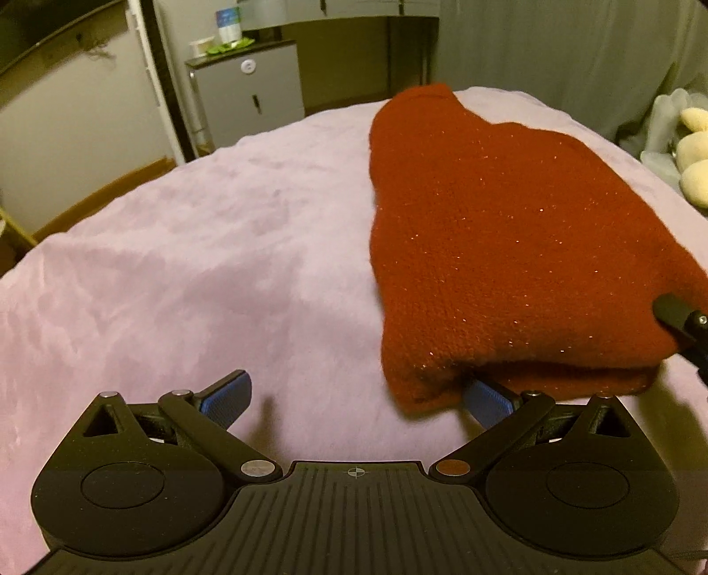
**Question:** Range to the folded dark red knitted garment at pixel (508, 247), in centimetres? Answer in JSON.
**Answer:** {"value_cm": 14.6}

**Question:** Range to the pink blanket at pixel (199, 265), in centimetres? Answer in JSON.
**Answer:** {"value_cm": 23.9}

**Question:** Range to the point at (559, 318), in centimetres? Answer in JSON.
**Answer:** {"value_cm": 12.7}

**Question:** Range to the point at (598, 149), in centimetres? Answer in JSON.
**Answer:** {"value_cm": 37.1}

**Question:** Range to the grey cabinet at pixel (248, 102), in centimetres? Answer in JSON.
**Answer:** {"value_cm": 106.3}

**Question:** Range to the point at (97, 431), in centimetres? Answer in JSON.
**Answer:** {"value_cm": 6.5}

